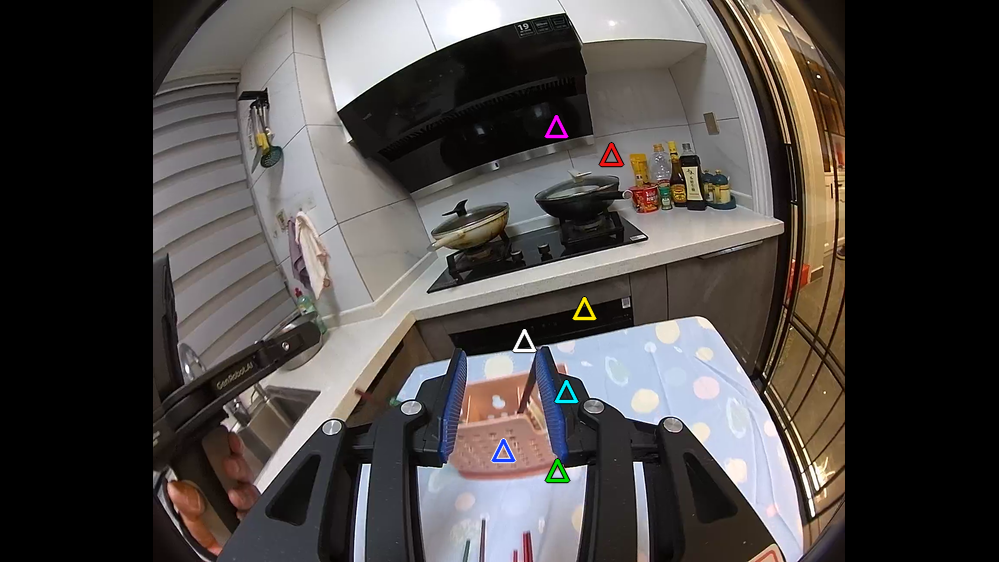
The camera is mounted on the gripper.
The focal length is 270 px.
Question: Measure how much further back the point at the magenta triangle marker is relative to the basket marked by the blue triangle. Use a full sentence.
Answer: The front-to-back separation from the basket marked by the blue triangle back to the point at the magenta triangle marker is 0.650 m.

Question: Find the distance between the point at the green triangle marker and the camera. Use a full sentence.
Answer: The point at the green triangle marker sits 0.297 m from the camera.

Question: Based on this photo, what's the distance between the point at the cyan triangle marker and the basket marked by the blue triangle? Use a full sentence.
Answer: Taking depth into account, the point at the cyan triangle marker and the basket marked by the blue triangle are 0.241 m apart.

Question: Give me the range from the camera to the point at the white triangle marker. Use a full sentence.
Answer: From where the picture was taken, the point at the white triangle marker is about 0.832 m away.

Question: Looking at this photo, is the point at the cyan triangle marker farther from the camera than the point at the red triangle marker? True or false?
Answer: false

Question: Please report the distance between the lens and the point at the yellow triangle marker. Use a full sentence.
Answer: The distance between the lens and the point at the yellow triangle marker is 0.750 m.

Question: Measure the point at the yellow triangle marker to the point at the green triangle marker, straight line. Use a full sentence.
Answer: The 3D distance between the point at the yellow triangle marker and the point at the green triangle marker comes to 0.520 m.

